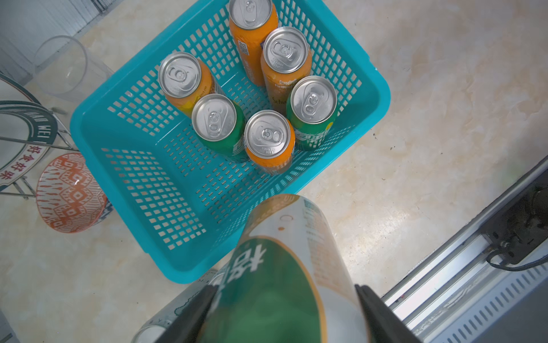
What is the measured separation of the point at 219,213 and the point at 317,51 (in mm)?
284

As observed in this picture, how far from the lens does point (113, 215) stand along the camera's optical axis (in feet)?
1.133

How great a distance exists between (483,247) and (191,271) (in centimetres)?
45.1

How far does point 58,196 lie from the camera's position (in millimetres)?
317

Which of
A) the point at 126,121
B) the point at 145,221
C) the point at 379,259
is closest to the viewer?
the point at 145,221

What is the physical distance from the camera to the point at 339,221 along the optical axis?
0.328m

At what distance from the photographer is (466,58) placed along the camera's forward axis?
0.333m

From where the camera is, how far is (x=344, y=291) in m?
0.073

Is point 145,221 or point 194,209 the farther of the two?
point 194,209

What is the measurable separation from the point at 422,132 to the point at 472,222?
16.2cm

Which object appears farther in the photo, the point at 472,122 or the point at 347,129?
the point at 472,122

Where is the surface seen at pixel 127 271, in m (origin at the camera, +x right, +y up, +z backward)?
(-0.273, -0.149, -0.339)

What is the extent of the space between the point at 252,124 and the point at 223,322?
19.5 centimetres

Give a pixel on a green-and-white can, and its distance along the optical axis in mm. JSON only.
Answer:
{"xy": [282, 237], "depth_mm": 91}

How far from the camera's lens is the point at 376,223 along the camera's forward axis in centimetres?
32.6

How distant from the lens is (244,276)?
7.6 centimetres

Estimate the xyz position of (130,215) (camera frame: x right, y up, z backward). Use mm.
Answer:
(-188, -40, -239)

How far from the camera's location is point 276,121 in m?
0.223
